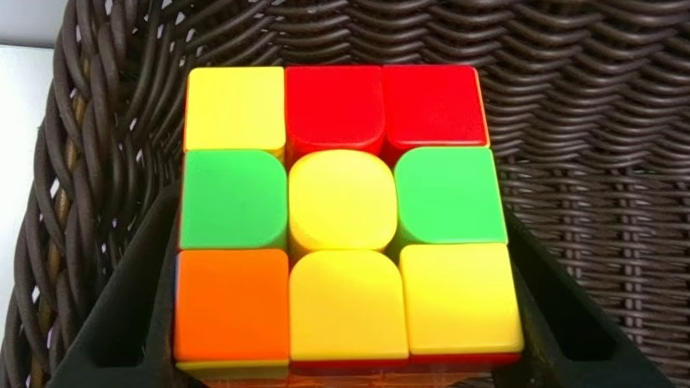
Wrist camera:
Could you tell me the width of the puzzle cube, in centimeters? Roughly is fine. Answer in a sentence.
The real-world width of the puzzle cube is close to 2 centimeters.

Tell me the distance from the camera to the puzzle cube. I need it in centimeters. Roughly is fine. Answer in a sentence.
The estimated depth of the puzzle cube from the camera is 10 centimeters.

